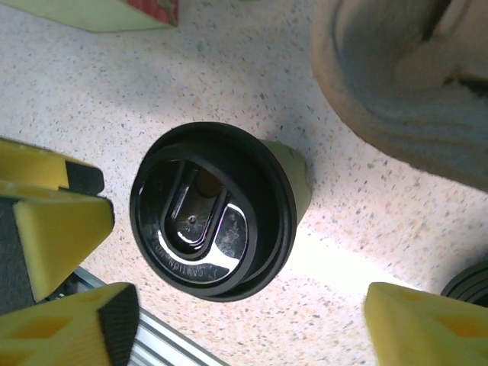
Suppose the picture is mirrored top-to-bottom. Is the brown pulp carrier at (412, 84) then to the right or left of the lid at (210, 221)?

right

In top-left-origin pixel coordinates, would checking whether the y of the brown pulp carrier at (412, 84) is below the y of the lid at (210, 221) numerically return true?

yes

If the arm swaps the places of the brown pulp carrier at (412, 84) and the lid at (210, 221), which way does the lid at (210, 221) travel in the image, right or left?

right

